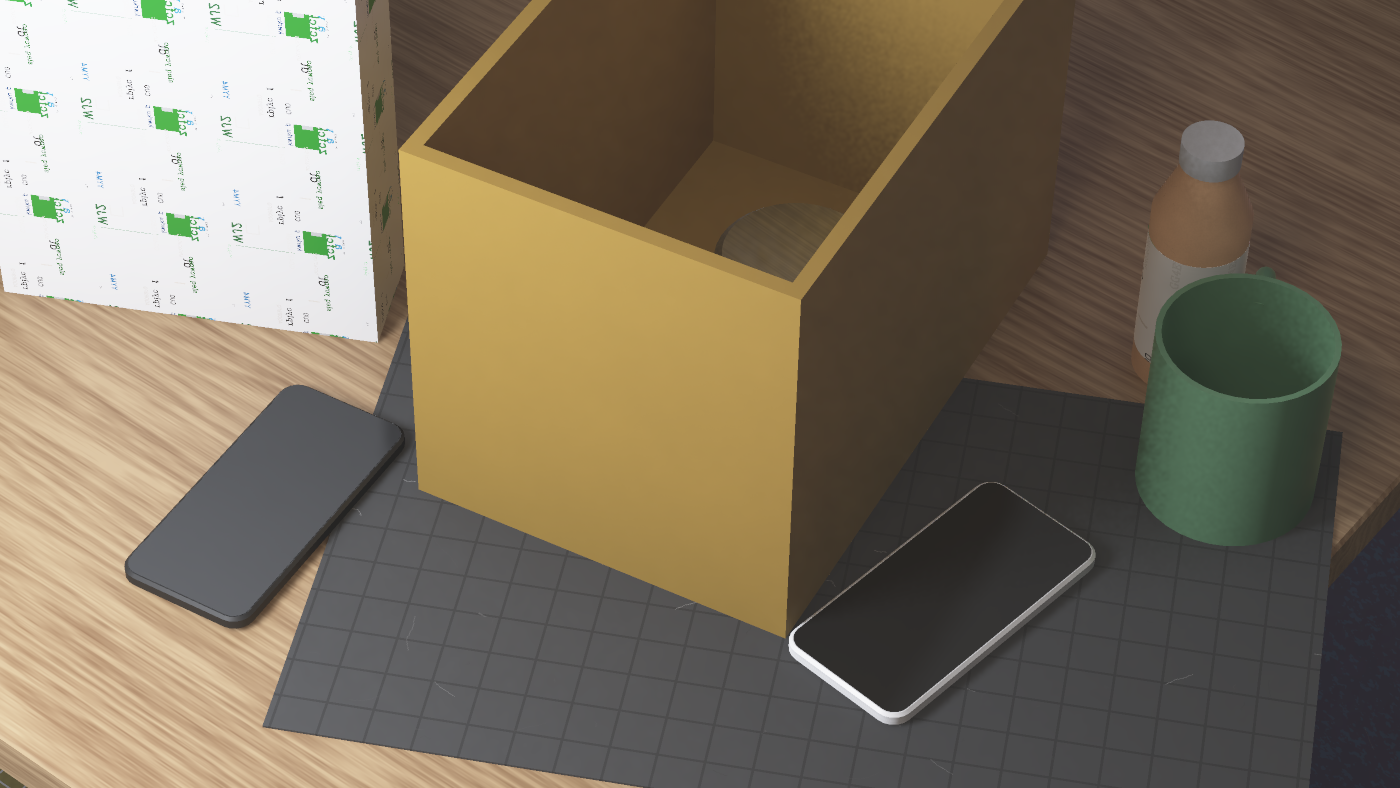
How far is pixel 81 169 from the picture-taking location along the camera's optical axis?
1820 mm

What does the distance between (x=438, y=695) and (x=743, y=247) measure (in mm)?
302

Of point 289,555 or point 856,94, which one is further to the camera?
point 856,94

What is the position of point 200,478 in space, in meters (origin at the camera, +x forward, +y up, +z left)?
(1.791, -0.041, 0.242)

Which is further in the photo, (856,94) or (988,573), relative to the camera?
(856,94)

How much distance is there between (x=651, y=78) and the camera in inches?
73.36

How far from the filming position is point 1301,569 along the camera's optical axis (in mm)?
1768

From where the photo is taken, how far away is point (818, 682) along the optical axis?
5.625 feet

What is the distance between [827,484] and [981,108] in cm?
18.9

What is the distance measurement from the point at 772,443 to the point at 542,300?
0.12 m

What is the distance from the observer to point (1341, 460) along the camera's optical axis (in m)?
1.82

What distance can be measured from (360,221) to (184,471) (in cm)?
14.9

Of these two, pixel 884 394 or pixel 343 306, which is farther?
pixel 343 306

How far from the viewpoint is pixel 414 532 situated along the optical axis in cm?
177.7

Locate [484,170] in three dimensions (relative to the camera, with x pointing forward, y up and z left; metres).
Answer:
(1.632, 0.099, 0.095)

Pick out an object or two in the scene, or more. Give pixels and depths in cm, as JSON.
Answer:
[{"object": "mug", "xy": [1230, 442], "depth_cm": 172.9}]

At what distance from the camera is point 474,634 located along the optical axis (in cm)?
173.2

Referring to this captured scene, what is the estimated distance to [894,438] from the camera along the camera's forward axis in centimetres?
178.2
